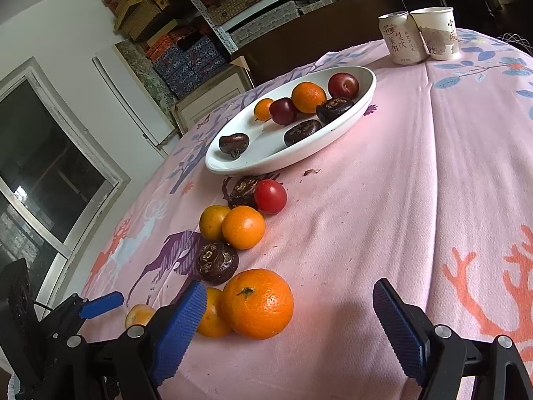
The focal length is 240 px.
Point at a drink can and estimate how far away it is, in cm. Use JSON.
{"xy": [398, 40], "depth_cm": 27.8}
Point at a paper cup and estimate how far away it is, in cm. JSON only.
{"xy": [437, 33], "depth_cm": 22.8}
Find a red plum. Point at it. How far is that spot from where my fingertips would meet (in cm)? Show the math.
Where the fingertips would meet: pixel (293, 284), depth: about 12.9 cm
Red plum: pixel (270, 196), depth: about 20.7 cm
Ahead = object depth - fingertip depth = 20.7 - 12.9 = 7.8 cm
Right of the fingertips: about -1.9 cm
Down from the fingertips: about -5.4 cm
Straight-line distance = sqrt(ahead^2 + right^2 + down^2) = sqrt(7.8^2 + (-1.9)^2 + (-5.4)^2) = 9.7 cm
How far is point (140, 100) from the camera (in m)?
1.229
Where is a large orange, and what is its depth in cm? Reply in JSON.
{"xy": [257, 303], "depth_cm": 12.4}
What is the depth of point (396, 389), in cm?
8.6
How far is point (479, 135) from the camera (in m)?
0.149
